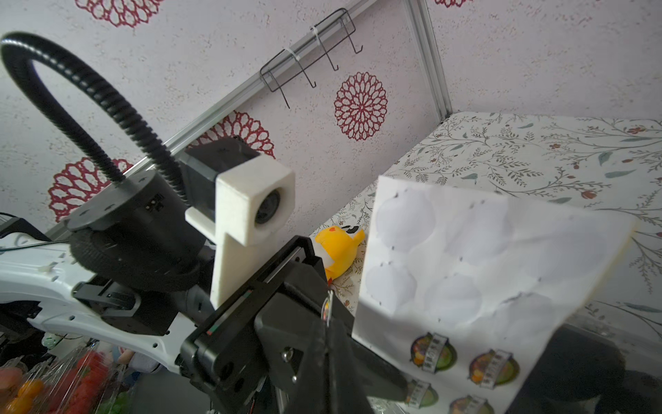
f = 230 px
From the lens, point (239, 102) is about 525 millimetres away.
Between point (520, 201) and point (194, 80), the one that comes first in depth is point (520, 201).
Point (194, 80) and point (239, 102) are 100 millimetres apart.
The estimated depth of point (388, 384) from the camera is 113 millimetres.
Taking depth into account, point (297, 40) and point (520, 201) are 606 millimetres apart.
